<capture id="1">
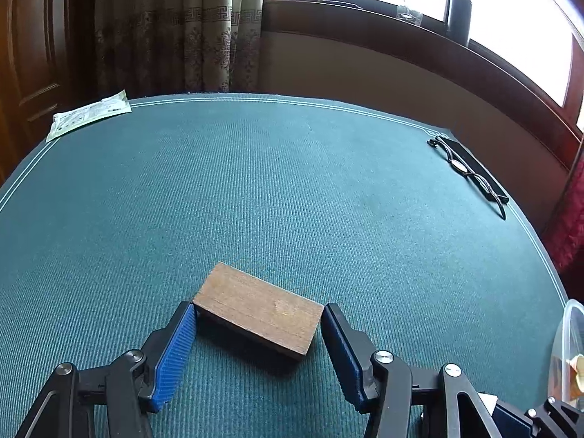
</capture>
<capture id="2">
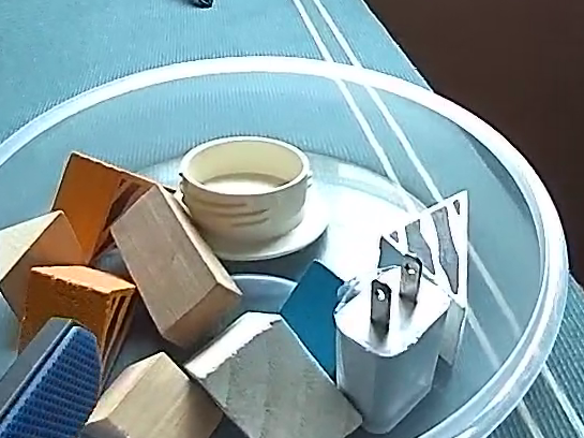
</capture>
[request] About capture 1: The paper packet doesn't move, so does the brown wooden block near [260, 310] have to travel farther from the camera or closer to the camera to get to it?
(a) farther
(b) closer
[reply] (a)
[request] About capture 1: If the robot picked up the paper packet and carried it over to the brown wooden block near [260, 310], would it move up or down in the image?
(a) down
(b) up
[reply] (a)
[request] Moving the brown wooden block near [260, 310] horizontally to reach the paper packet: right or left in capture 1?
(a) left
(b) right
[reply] (a)
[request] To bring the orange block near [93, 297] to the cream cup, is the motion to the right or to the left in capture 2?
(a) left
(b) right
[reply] (b)
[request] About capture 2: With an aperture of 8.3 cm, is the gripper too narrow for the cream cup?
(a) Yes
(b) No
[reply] (b)
